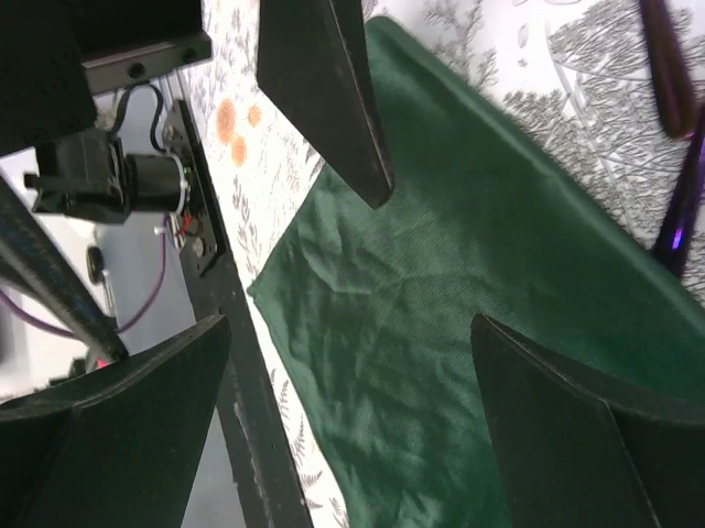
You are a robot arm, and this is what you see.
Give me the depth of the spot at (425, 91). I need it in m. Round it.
0.22 m
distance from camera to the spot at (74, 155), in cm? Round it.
37 cm
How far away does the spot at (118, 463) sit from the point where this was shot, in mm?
80 mm
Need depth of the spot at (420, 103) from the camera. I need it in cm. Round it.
22 cm
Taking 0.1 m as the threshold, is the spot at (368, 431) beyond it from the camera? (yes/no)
yes
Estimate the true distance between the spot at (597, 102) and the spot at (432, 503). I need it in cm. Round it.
21 cm
